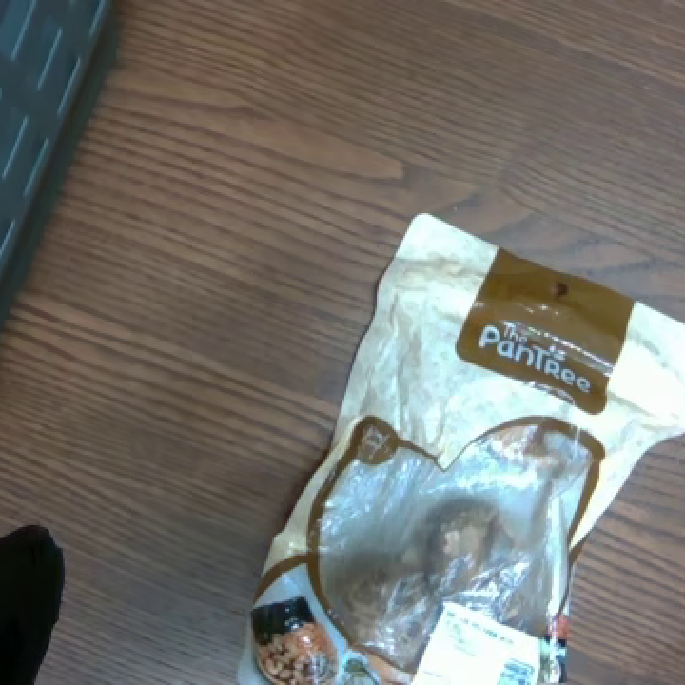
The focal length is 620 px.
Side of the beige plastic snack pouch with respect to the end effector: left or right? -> Right
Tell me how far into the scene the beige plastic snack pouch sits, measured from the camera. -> 26.8 centimeters
